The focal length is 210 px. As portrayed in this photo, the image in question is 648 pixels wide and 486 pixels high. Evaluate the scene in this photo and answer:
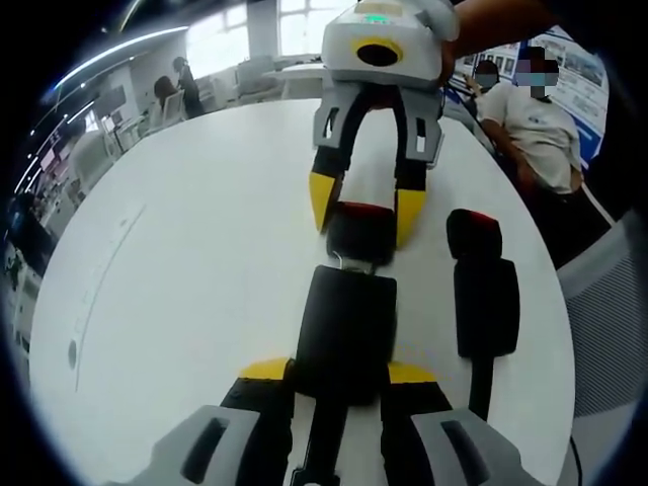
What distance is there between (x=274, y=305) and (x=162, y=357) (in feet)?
0.339

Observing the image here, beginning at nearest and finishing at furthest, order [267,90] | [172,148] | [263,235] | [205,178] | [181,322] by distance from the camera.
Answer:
[181,322]
[263,235]
[205,178]
[172,148]
[267,90]

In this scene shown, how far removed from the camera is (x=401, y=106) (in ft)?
0.424

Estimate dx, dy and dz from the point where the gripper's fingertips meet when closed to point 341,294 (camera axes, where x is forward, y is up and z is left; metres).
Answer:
(0.004, 0.040, -0.002)

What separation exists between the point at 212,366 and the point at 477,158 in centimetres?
47.0

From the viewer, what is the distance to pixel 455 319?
13.7cm

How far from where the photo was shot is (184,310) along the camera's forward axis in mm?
137

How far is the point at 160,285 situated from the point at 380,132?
0.381 meters

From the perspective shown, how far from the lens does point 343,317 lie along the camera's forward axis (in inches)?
4.42

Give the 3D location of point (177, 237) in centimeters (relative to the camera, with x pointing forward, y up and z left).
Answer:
(17.9, 2.5, 15.9)

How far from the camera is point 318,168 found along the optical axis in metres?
0.157

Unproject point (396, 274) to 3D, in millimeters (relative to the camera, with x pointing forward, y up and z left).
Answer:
(159, -10, -49)

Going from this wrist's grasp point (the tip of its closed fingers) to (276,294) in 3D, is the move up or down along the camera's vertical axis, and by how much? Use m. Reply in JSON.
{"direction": "up", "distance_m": 0.035}

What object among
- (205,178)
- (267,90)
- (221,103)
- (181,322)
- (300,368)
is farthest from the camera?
(221,103)

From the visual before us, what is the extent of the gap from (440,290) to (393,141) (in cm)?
26.0

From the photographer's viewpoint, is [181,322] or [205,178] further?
[205,178]

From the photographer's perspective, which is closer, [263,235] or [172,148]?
[263,235]

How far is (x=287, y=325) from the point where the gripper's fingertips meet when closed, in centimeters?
4.2

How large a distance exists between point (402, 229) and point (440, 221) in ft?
0.226

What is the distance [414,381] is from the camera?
0.078m

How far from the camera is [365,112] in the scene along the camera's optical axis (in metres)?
0.151

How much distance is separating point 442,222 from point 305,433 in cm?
21.3

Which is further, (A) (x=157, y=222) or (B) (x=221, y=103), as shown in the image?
(B) (x=221, y=103)

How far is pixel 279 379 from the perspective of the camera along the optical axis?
0.272 ft

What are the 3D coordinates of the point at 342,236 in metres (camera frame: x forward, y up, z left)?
(0.157, 0.018, -0.008)

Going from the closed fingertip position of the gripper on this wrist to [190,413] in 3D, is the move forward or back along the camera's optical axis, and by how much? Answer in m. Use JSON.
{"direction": "back", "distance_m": 0.022}

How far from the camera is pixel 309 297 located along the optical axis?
122mm
